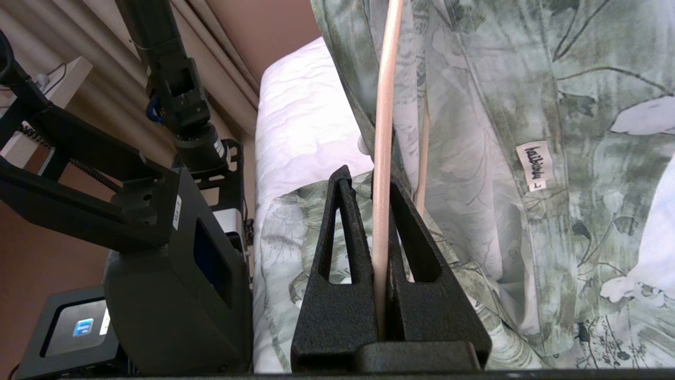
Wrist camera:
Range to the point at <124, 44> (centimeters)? It's roughly 154 centimeters from the lens.
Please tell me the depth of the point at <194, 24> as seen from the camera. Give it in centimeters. It's 143 centimeters away.
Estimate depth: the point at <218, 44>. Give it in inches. I'd estimate 60 inches.
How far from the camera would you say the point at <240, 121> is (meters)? The point at <240, 121> sits about 1.74 meters away.
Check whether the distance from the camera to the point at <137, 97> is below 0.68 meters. nope
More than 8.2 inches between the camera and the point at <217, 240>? yep
